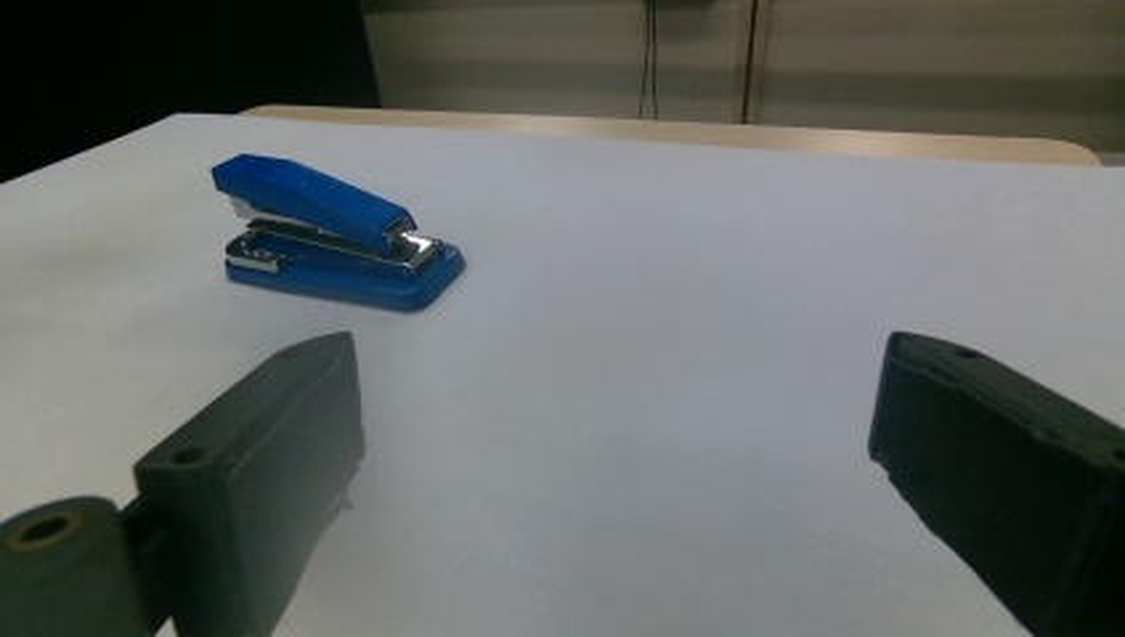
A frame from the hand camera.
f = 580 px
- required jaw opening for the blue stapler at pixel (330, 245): 5.6cm
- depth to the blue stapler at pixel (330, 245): 29.0cm
